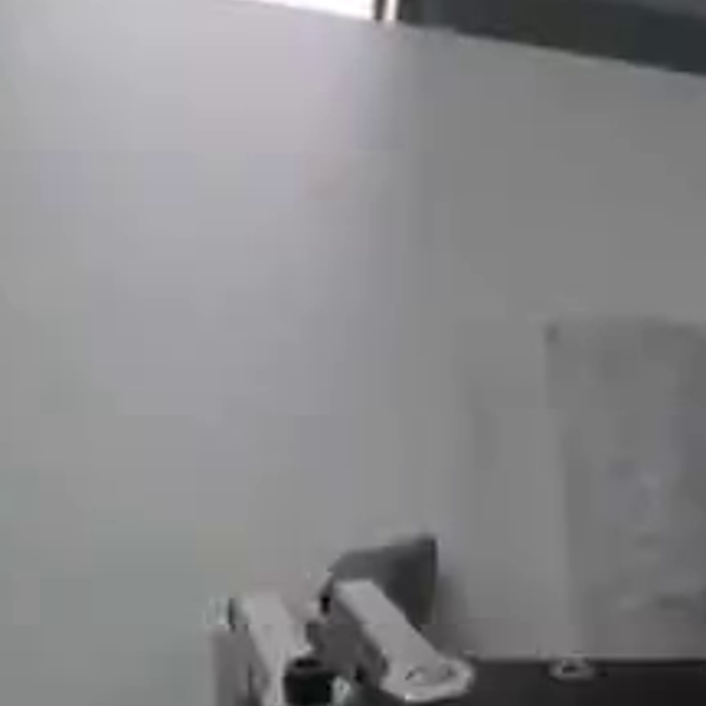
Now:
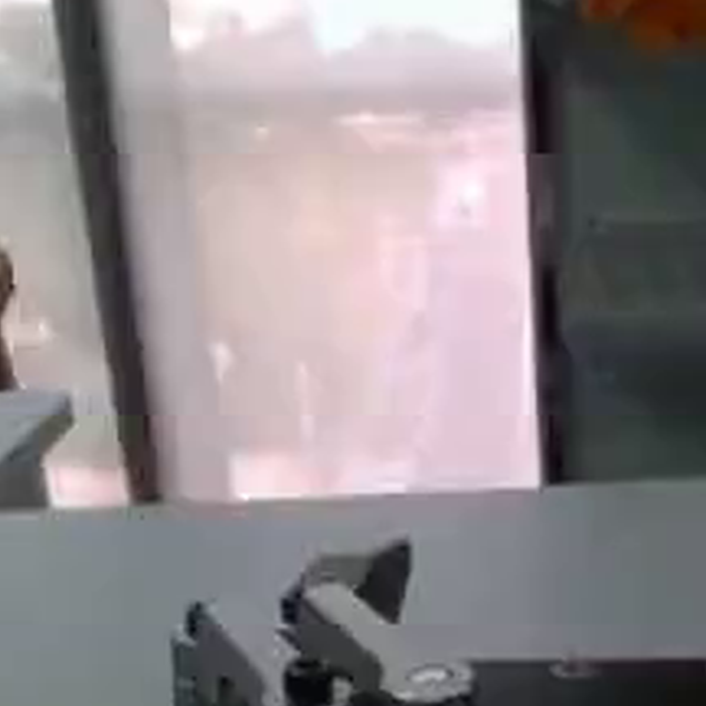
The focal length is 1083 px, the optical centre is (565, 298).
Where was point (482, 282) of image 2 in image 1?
out of view
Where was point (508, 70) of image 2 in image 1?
out of view
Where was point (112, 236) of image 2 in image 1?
out of view
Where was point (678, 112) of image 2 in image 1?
out of view
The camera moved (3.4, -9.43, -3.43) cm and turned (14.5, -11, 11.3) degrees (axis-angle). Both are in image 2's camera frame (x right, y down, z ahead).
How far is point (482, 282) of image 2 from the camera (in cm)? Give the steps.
In image 1: out of view, so can't triangulate
Depth: about 171.7 cm
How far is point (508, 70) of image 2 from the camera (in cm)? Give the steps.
In image 1: out of view, so can't triangulate
Depth: about 162.5 cm
